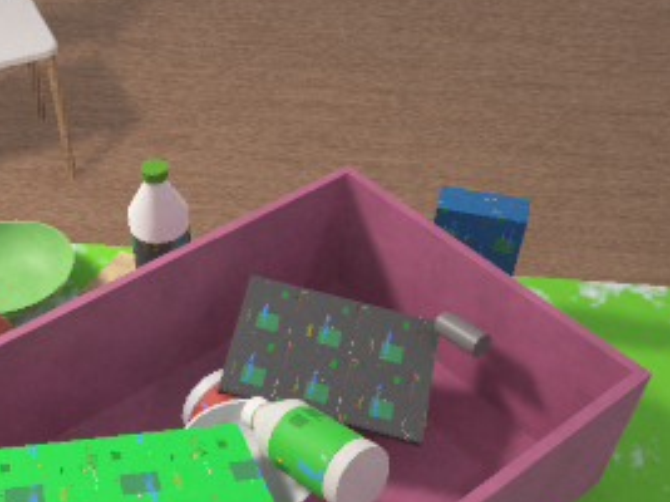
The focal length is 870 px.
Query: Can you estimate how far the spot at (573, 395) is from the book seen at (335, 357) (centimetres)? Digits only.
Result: 23.3
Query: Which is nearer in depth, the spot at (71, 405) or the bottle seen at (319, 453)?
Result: bottle seen at (319, 453)
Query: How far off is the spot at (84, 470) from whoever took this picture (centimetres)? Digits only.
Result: 69.6
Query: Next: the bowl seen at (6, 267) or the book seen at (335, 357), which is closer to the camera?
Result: book
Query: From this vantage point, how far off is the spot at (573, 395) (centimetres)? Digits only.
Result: 87.5
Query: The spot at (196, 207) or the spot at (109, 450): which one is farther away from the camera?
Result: spot at (196, 207)
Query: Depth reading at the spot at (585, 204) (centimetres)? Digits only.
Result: 274.1
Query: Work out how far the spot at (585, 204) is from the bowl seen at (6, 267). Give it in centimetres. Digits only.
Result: 202.3
